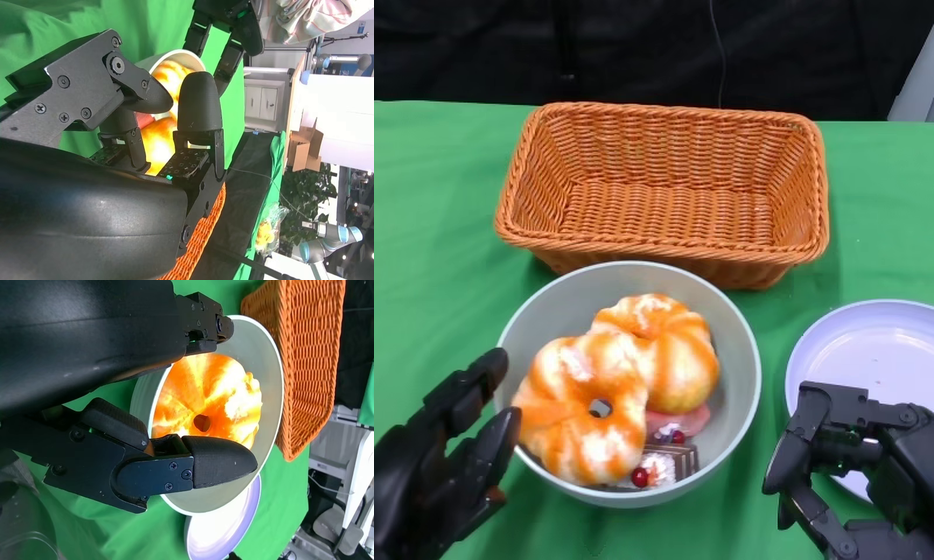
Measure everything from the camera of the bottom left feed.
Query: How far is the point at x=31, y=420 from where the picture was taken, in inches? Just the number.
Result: 2.4
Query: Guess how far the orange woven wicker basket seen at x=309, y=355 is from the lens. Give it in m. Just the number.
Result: 0.427
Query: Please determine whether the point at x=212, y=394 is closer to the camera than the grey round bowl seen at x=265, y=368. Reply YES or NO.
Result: YES
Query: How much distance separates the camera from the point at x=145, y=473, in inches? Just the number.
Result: 3.0
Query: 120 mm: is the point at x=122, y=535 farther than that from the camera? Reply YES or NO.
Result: YES
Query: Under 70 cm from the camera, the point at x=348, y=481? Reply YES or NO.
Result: NO
